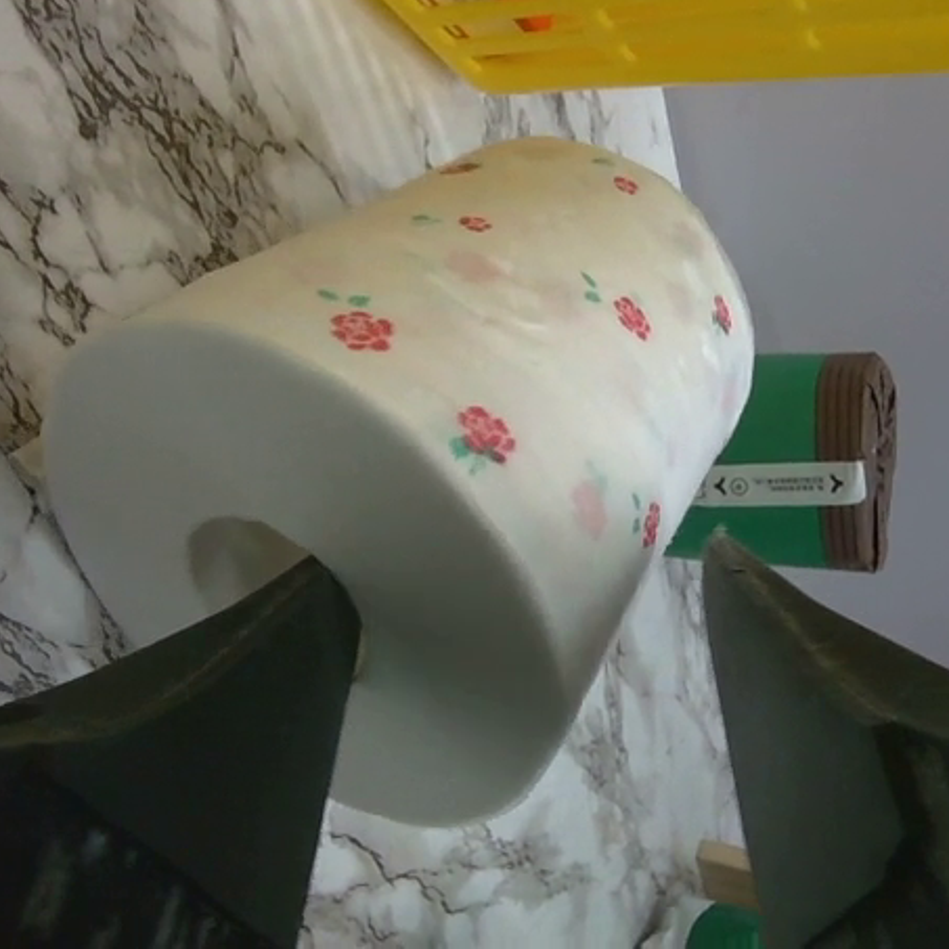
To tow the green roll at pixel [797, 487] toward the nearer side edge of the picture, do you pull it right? yes
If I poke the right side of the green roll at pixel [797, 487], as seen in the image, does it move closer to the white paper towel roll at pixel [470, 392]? yes
